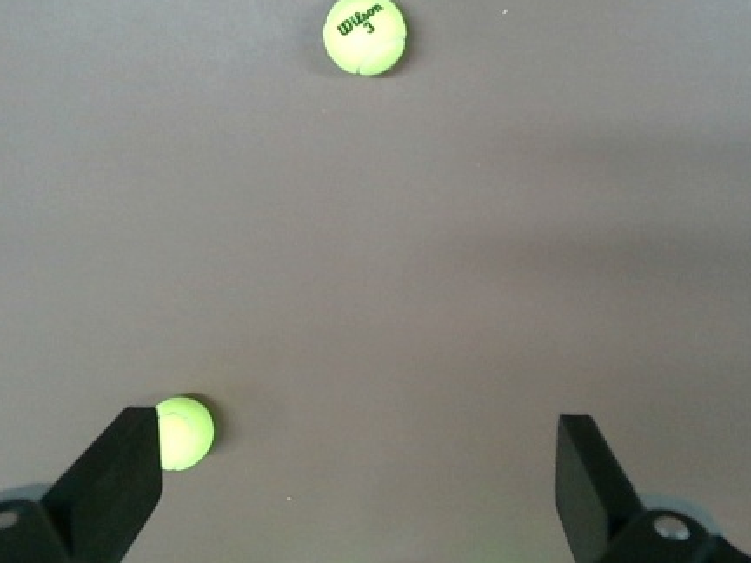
TCP to the ball at pixel (364, 32) along tool axis:
15.4 inches.
the ball at pixel (364, 32) up/down from approach axis (gripper frame):
Up: 6.3 inches.
